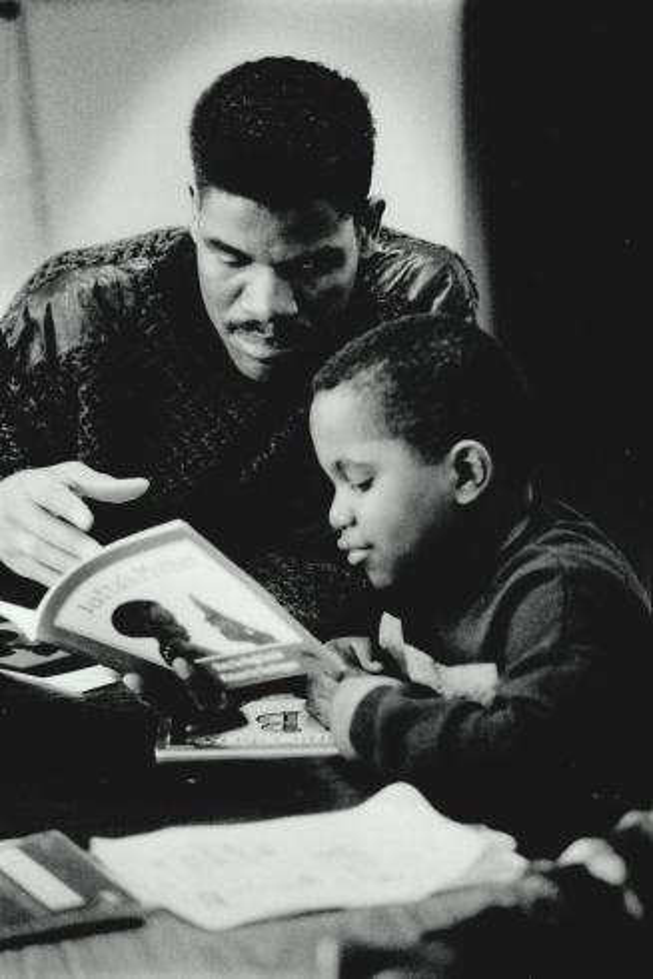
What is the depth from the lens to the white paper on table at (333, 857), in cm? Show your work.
Edges: (134, 898), (500, 832)
Physical size parallel to the image plane: about 24.2 cm
Size in the image = sqrt((500 - 134)^2 + (898 - 832)^2) = 372 px
Focal length: about 3850 px
Depth = focal length * physical size / size in the image = 3850 * 24.2 / 372 = 250.5 cm
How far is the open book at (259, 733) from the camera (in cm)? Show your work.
Edges: (155, 744), (332, 737)
Physical size parallel to the image plane: about 12.4 cm
Size in the image = sqrt((332 - 155)^2 + (744 - 737)^2) = 177 px
Depth = focal length * physical size / size in the image = 3850 * 12.4 / 177 = 269.7 cm
